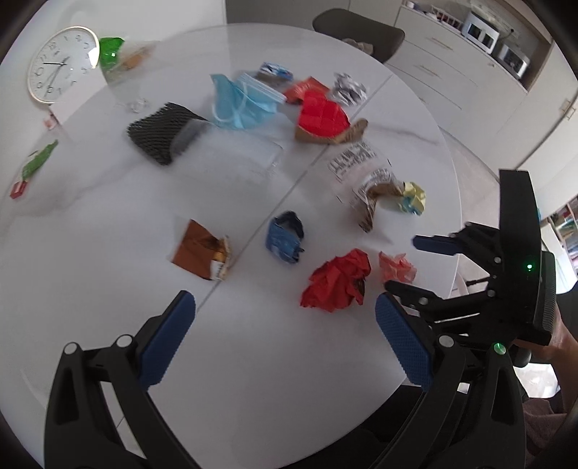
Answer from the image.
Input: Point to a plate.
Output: I can't see the plate here.
Input: brown foil wrapper visible?
Output: Yes.
Input: From this vantage point, how far off is the round white table at (253, 361)? (Unit: centimetres)
Output: Roughly 19 cm.
Input: What's the spatial distance between the spot at (461, 248) and the blue wrapper at (285, 236)? (Unit: centimetres)
Output: I'd say 18 cm.
